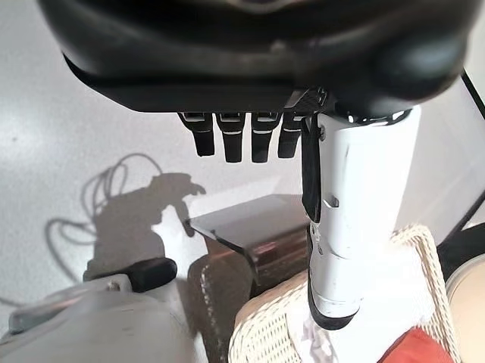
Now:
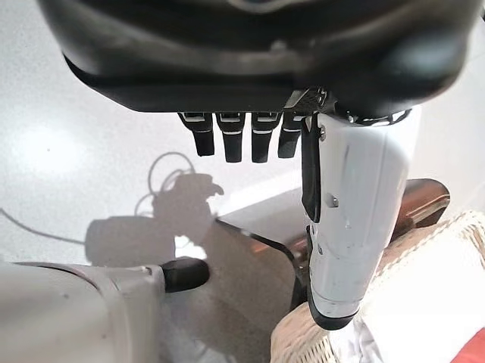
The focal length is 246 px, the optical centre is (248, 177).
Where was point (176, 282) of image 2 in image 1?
[143, 284]
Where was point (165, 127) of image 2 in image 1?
[141, 127]
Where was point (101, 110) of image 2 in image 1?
[75, 103]
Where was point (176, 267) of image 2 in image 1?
[143, 269]
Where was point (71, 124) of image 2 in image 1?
[41, 115]
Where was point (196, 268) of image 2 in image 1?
[163, 269]
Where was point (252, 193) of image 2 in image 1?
[224, 197]
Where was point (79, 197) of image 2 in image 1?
[44, 190]
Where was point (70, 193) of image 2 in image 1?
[34, 186]
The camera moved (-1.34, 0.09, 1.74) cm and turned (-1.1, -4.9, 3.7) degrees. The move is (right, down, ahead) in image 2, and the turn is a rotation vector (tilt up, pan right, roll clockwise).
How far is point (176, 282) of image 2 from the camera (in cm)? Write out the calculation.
Match in image 1: (143, 284)
Lens distortion: small
Without the rotation = (143, 284) rotated by (1.1, 4.9, -3.7) degrees = (174, 281)
Shift in x = 174 - 176 = -2 px, too small to triangulate
Estimated depth ≈ 51.4 cm
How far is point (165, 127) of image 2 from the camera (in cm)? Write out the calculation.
Match in image 1: (141, 127)
Lens distortion: small
Without the rotation = (141, 127) rotated by (1.1, 4.9, -3.7) degrees = (162, 130)
Shift in x = 162 - 165 = -3 px, too small to triangulate
Estimated depth ≈ 60.6 cm
